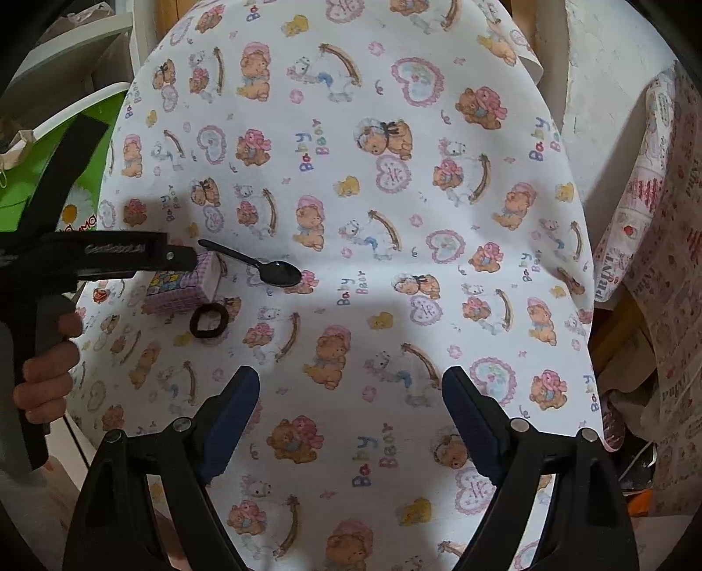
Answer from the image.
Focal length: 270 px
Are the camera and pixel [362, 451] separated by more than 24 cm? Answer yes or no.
no
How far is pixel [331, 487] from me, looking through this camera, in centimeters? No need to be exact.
roughly 12 cm
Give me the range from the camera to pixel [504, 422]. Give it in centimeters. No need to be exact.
roughly 7 cm
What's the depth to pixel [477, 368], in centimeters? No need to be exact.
roughly 16 cm
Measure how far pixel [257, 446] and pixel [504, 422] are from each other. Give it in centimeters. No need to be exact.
roughly 14 cm
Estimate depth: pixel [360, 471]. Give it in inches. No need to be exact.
roughly 5 in
